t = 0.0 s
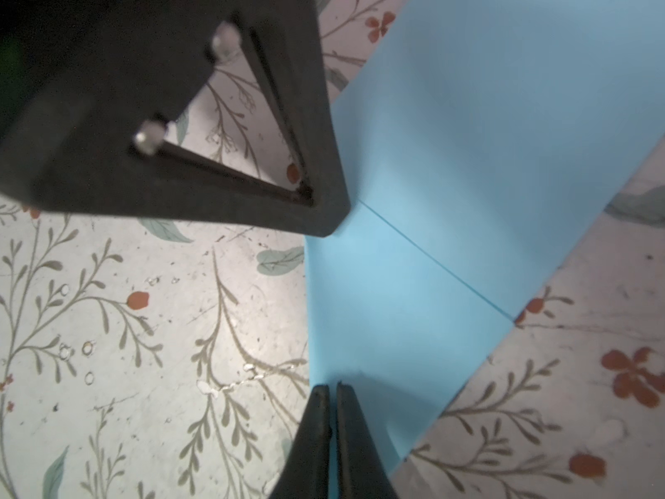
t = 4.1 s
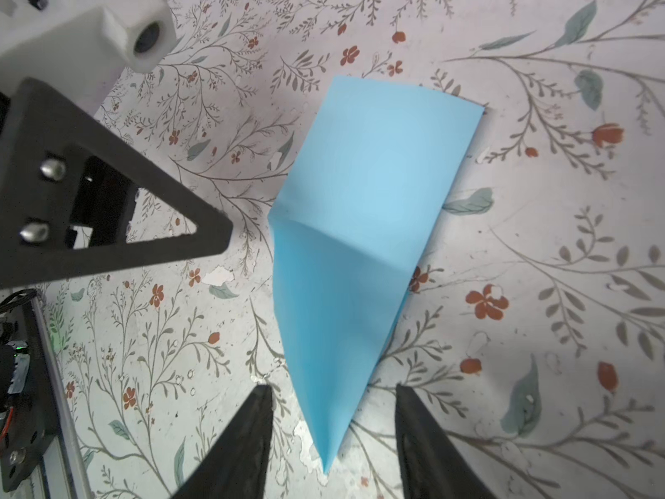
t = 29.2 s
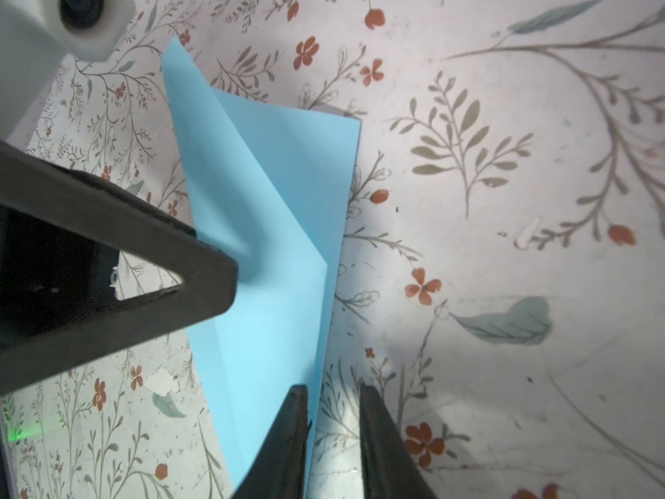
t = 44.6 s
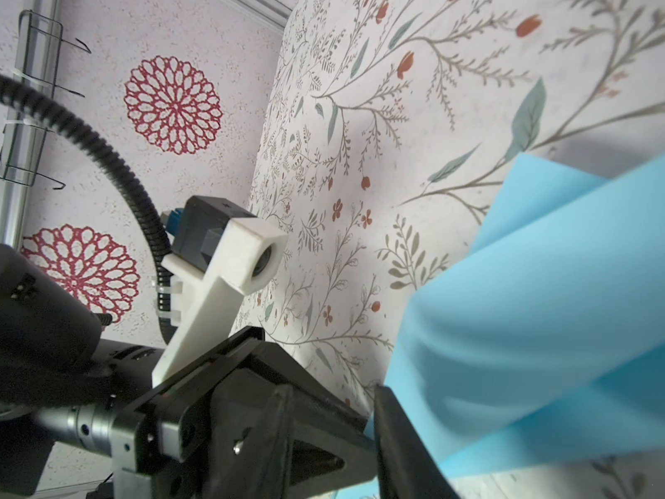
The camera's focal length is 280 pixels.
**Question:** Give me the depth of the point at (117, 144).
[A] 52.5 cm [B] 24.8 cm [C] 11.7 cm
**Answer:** [A] 52.5 cm

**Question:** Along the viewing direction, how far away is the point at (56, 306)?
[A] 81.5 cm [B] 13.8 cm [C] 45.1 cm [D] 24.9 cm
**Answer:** [B] 13.8 cm

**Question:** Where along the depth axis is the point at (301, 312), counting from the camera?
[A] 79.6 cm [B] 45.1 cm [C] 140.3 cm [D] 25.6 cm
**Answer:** [D] 25.6 cm

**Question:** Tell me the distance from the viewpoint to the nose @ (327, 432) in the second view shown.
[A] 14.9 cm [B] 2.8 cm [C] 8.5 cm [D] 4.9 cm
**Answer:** [A] 14.9 cm

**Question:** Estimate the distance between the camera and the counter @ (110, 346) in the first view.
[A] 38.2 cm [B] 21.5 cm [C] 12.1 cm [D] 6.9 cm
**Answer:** [C] 12.1 cm

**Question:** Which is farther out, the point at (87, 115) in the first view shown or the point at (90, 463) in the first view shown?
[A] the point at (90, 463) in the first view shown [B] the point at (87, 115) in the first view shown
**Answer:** [A] the point at (90, 463) in the first view shown

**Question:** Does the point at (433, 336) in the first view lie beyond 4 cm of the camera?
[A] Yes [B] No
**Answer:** [A] Yes

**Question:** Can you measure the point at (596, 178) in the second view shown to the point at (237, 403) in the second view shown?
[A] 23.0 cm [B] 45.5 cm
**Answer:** [A] 23.0 cm

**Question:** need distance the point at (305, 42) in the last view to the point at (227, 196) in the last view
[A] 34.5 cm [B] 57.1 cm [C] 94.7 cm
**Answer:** [A] 34.5 cm

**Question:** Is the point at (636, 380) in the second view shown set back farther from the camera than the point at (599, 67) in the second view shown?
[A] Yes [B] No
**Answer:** [B] No

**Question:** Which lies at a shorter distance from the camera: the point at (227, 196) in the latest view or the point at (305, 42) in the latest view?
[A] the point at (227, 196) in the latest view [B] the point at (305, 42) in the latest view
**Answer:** [B] the point at (305, 42) in the latest view

